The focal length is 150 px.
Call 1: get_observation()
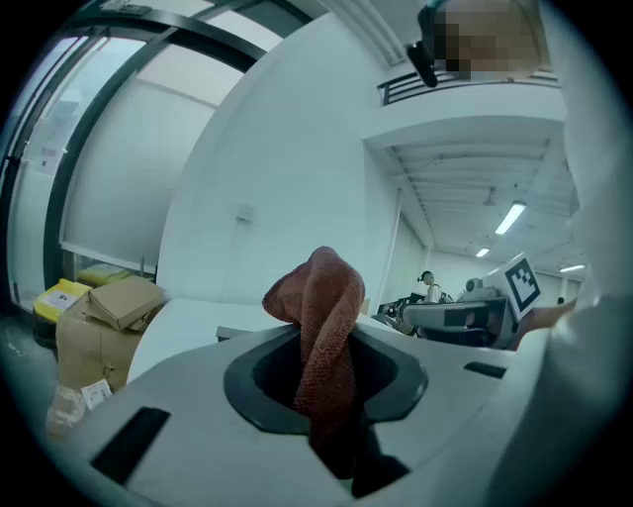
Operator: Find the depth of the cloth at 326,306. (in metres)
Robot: 0.09
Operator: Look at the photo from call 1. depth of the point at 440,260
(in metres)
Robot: 3.87
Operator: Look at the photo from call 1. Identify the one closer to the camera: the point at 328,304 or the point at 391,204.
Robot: point at 328,304
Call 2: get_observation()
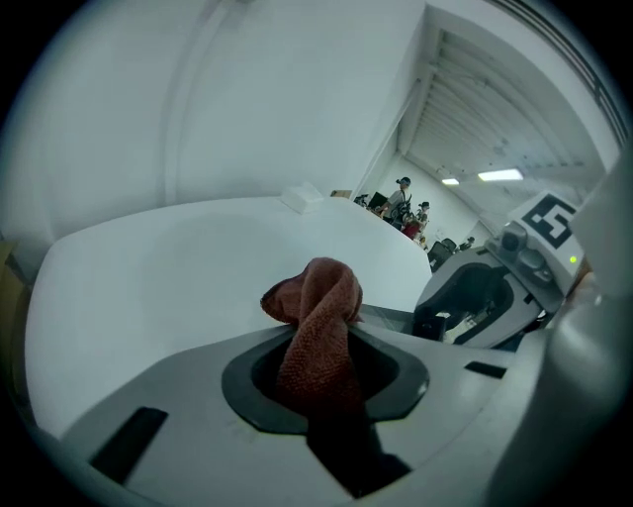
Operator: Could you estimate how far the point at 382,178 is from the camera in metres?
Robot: 4.16
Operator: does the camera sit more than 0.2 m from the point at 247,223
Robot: Yep
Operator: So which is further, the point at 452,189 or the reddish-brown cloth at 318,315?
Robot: point at 452,189
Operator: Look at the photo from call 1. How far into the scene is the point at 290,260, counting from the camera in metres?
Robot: 0.97
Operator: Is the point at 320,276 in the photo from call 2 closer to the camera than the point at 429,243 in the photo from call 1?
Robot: Yep
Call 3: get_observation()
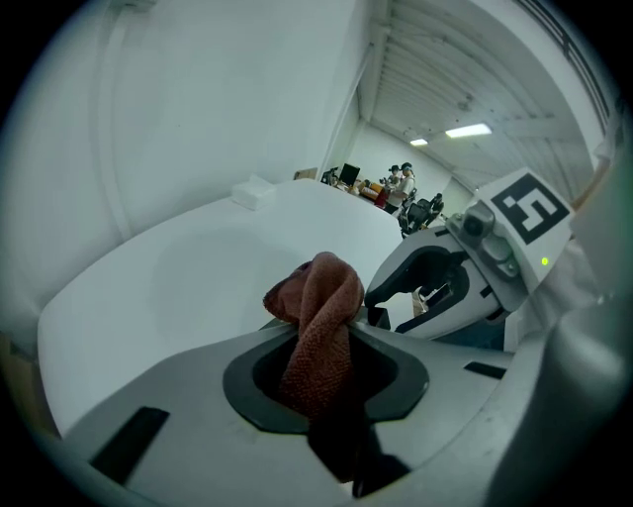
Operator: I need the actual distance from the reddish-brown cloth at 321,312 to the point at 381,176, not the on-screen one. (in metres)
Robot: 4.98
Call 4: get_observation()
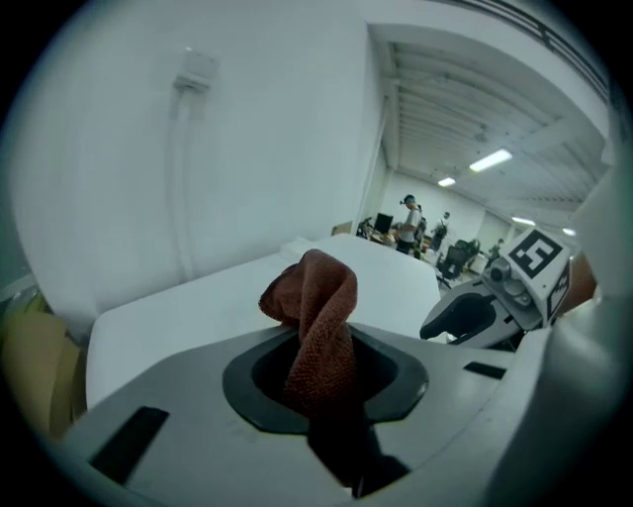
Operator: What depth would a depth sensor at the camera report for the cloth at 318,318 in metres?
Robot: 0.09
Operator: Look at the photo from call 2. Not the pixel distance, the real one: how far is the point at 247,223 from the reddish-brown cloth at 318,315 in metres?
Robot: 0.27
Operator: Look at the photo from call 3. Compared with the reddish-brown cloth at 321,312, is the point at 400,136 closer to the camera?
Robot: Nope
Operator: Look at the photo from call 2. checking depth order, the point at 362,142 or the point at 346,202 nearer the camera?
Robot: point at 346,202
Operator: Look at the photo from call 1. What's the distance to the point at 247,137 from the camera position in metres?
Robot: 0.66
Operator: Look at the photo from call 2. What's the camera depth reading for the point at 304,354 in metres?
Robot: 0.07
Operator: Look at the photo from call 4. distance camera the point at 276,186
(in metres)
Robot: 0.52
